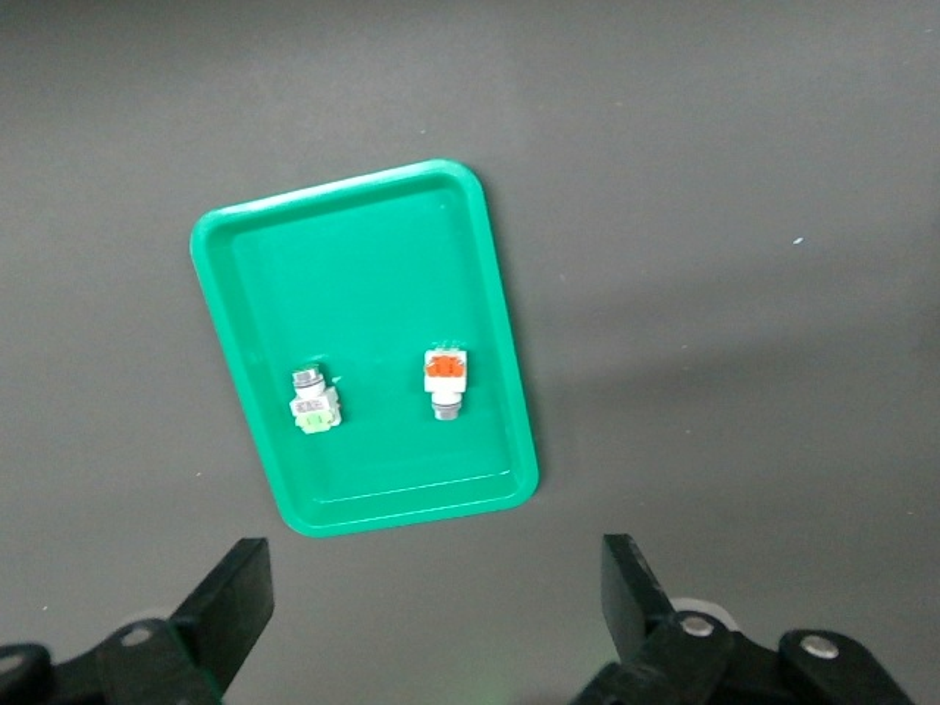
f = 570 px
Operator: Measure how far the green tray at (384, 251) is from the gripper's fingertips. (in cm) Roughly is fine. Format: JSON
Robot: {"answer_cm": 39}
